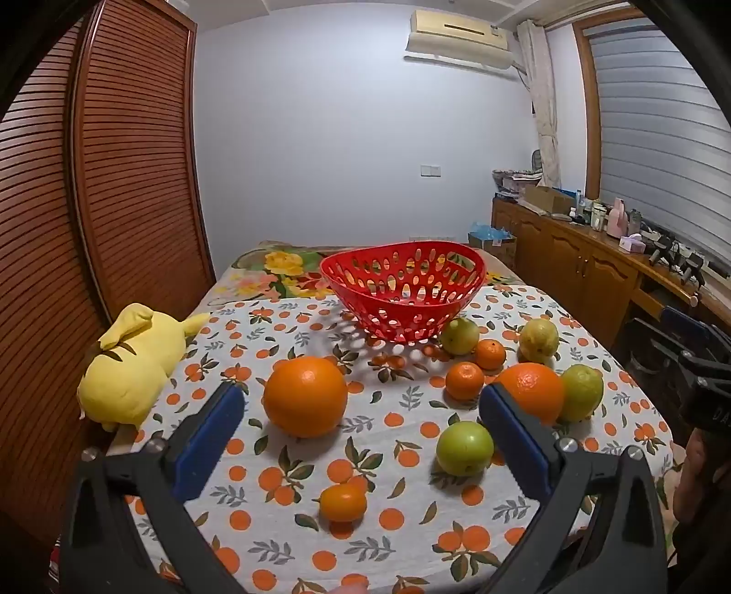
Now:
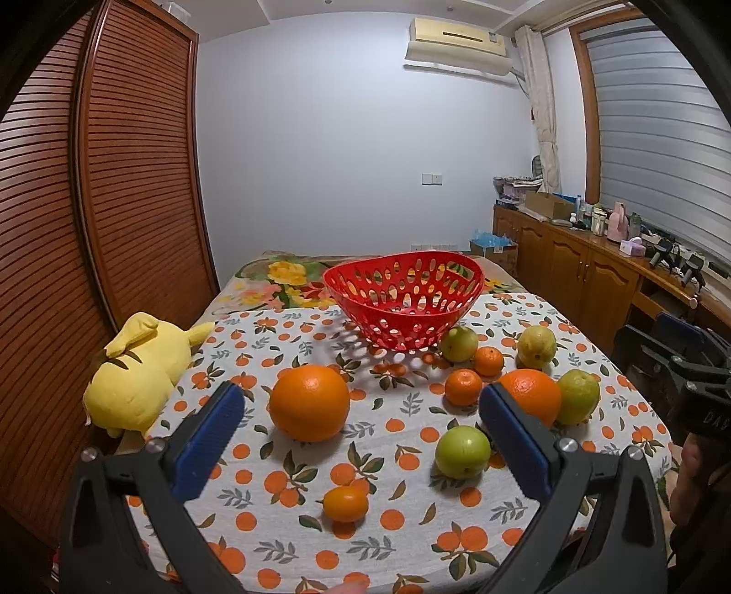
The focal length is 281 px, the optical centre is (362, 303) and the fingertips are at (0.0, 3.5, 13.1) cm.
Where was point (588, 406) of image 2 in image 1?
[592, 402]
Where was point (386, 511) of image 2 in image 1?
[385, 509]
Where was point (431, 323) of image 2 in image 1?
[431, 314]
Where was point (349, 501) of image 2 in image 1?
[347, 501]
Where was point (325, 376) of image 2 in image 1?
[321, 369]
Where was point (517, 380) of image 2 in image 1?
[521, 374]
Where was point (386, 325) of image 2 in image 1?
[385, 316]
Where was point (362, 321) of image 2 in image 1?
[360, 311]
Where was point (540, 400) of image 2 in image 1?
[544, 395]
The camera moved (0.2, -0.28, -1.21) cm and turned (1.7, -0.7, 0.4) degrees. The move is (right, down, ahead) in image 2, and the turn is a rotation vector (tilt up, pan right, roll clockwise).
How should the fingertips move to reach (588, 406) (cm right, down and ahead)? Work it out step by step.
Match in image 1: (592, 402)
Lens distortion: too large to triangulate
Depth ≈ 21.2 cm
Right of the camera ≈ 24.2 cm
Down from the camera ≈ 11.1 cm
Offset = (right, down, depth) − fingertips = (24.2, 11.1, 21.2) − (0.0, 3.5, 13.1) = (24.2, 7.6, 8.1) cm
Between the fingers? no
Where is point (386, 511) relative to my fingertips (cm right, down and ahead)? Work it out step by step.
Match in image 1: (385, 509)
Lens distortion: too large to triangulate
Depth ≈ 19.7 cm
Right of the camera ≈ 2.1 cm
Down from the camera ≈ 18.3 cm
Offset = (right, down, depth) − fingertips = (2.1, 18.3, 19.7) − (0.0, 3.5, 13.1) = (2.1, 14.8, 6.6) cm
Between the fingers? no
